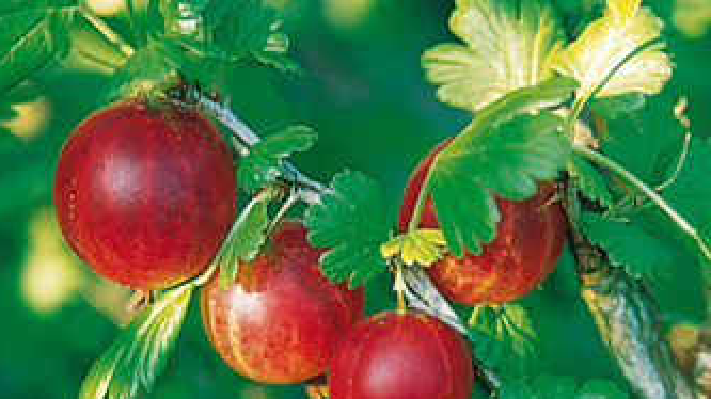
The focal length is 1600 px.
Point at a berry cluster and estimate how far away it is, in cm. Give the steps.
Location: (285, 293)
Endpoints: (58, 169), (468, 357)
Apparent span = sqrt((468 - 58)^2 + (357 - 169)^2) = 451 px
Physical span ≈ 4.7 cm
Depth = focal length * physical span / apparent span = 1600 * 4.7 / 451 = 16.7 cm
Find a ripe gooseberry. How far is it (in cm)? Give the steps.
Location: (146, 193)
Endpoints: (141, 97), (150, 289)
Apparent span = sqrt((150 - 141)^2 + (289 - 97)^2) = 192 px
Physical span ≈ 2.0 cm
Depth = focal length * physical span / apparent span = 1600 * 2.0 / 192 = 16.7 cm
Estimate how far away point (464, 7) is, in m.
0.179
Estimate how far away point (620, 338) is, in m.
0.183
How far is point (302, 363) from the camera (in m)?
0.173
